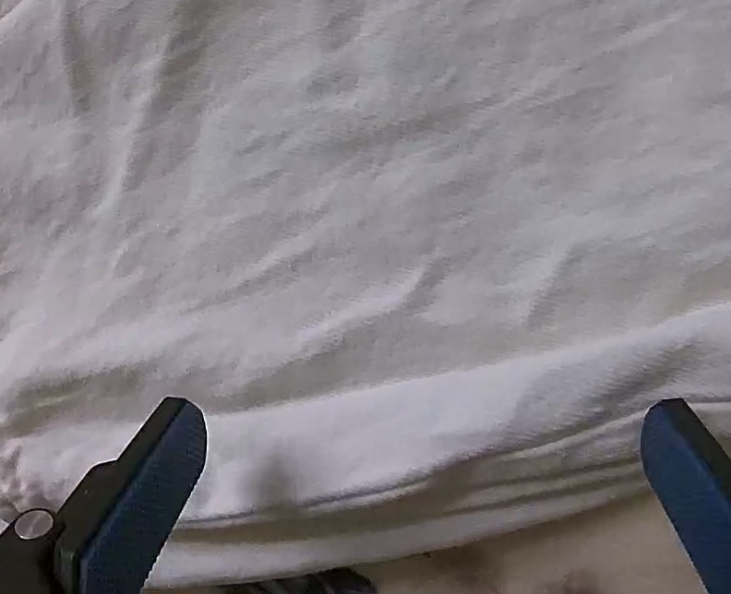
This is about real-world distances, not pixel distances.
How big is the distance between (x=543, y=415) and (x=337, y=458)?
5.3 centimetres

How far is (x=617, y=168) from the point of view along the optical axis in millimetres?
125

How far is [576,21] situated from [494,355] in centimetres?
8.7

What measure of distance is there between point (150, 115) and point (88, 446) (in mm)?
104

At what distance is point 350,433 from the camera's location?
0.143m

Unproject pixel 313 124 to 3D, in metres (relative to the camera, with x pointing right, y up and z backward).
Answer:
(-0.014, 0.044, -0.140)

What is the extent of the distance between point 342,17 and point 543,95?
55 mm

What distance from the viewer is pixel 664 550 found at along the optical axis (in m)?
0.148

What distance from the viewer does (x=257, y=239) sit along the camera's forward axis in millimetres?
148

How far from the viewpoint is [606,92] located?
4.90 inches

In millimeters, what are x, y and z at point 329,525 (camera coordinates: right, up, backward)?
(-11, -65, -153)

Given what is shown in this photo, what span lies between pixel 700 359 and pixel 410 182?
8.5cm

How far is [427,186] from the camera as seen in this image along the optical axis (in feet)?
0.452

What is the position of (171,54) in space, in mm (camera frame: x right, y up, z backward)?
(-56, 66, -141)

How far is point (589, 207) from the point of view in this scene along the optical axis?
0.419 ft

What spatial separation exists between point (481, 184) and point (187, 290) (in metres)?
0.084

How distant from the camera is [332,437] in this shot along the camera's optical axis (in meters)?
0.144

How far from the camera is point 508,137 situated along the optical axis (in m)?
0.132
